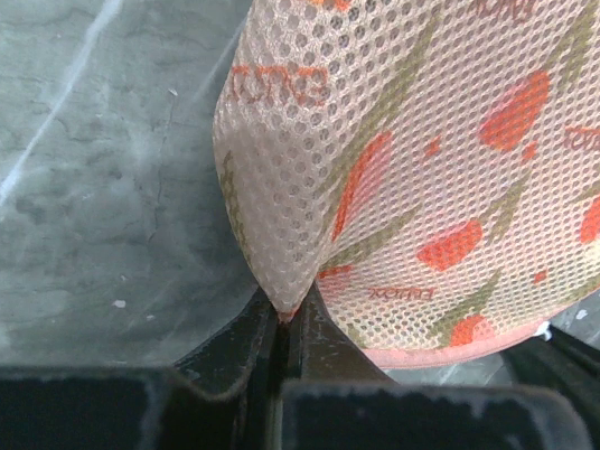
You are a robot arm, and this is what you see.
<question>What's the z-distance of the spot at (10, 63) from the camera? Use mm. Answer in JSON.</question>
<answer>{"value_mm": 120}</answer>
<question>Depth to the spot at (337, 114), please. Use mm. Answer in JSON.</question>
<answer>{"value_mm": 99}</answer>
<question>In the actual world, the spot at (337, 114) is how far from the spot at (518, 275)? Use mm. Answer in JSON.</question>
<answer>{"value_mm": 98}</answer>
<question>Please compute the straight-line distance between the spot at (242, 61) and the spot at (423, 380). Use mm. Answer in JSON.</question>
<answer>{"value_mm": 177}</answer>
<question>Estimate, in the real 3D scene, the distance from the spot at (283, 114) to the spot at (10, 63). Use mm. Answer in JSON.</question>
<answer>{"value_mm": 73}</answer>
